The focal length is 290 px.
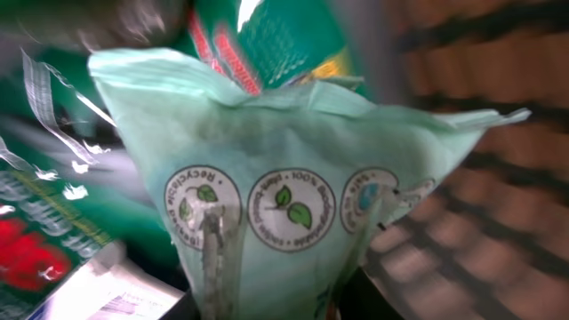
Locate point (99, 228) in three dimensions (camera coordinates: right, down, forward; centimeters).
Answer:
(-10.7, 3.9, 16.4)

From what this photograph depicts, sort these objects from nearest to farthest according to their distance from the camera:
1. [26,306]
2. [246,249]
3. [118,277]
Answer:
[246,249], [118,277], [26,306]

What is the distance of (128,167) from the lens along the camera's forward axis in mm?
158

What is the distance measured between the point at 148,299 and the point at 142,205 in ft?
0.169

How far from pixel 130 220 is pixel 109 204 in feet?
0.047

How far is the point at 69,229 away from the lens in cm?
16.2

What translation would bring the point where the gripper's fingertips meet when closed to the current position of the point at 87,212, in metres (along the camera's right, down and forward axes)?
(-0.111, -0.004, 0.066)

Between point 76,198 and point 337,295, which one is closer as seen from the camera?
point 337,295

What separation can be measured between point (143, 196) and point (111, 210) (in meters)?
0.020

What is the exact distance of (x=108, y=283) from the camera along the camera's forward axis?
0.148 meters

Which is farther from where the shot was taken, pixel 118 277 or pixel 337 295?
pixel 118 277

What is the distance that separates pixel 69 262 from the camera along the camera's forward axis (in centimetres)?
16.7

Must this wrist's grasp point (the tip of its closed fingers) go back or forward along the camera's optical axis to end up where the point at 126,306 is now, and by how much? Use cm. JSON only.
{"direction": "forward", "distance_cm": 6.2}

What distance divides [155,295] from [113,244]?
0.124ft

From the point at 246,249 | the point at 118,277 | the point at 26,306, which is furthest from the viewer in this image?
the point at 26,306

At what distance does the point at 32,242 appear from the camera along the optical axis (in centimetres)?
16.1

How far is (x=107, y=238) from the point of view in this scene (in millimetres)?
166

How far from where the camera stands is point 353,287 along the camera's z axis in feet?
0.208

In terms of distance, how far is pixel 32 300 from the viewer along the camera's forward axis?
0.172 metres

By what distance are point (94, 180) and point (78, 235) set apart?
0.116 ft

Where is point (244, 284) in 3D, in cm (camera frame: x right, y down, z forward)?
(-0.9, 2.7, 6.3)

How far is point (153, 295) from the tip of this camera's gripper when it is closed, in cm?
10.5

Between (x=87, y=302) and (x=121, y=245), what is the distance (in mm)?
31

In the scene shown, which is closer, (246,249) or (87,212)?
(246,249)

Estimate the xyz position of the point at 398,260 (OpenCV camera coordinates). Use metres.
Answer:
(0.061, 0.053, 0.155)

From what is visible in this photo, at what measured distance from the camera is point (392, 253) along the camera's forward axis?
159 millimetres
